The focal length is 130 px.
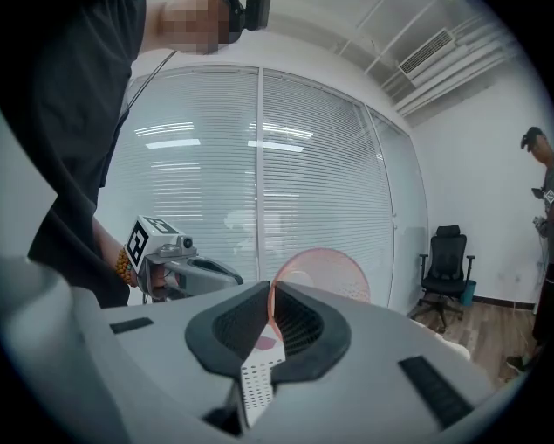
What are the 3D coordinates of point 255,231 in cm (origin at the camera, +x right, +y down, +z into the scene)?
(-10.4, 4.4, 62.6)

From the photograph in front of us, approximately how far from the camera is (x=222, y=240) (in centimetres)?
58.5

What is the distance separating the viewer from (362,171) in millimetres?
844

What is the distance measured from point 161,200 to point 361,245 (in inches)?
46.96

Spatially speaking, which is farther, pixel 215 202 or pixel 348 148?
pixel 348 148

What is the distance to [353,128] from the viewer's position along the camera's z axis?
2.848 feet

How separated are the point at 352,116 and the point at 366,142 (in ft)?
0.896

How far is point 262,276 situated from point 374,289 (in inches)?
35.60

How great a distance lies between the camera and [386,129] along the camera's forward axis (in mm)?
1024

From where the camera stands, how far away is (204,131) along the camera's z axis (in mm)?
577

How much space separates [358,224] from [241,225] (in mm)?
732

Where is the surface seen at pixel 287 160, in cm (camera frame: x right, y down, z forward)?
(5.9, -34.0, 68.8)

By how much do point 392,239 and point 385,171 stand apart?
0.590m

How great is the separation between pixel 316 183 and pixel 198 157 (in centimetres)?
65.1

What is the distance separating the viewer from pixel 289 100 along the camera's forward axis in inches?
28.41

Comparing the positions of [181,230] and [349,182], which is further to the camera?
[349,182]

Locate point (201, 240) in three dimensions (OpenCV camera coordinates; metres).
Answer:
(-0.350, 0.088, 0.558)

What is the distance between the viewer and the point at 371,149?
0.904 meters

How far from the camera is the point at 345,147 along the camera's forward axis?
816mm

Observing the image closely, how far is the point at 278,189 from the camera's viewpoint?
666 millimetres

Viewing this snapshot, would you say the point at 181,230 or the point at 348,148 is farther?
the point at 348,148
